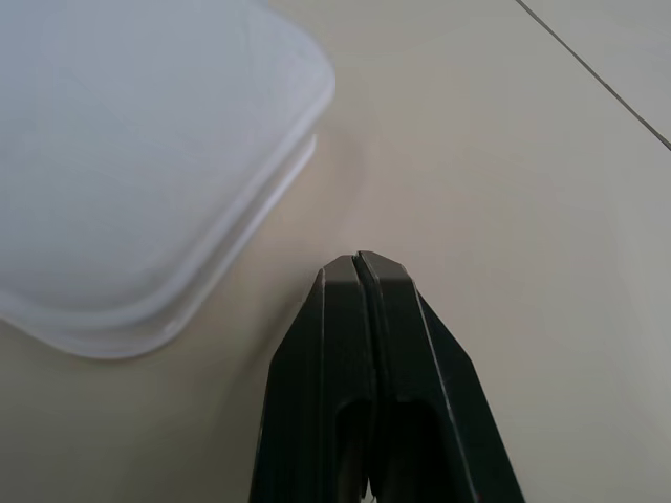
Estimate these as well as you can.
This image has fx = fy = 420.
the surface at (349,311) depth from viewpoint = 6.6 centimeters
shallower of the surface at (398,320) and the surface at (262,144) = the surface at (398,320)
true distance the surface at (349,311) to the surface at (51,345) = 6.1 centimeters
